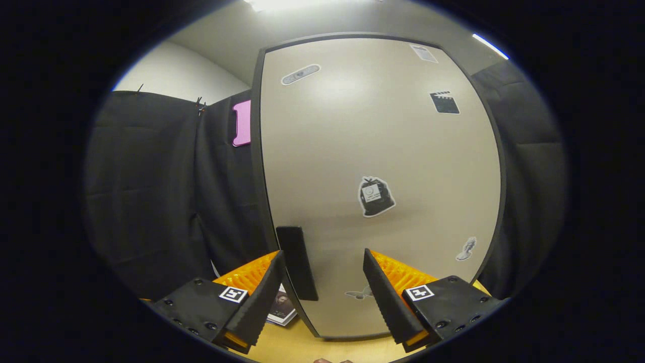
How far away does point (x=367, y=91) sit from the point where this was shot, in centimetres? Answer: It's 17.3 cm away.
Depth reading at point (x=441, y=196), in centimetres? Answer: Close to 16.4 cm.
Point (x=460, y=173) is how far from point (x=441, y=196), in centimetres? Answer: About 4.9 cm, straight-line.
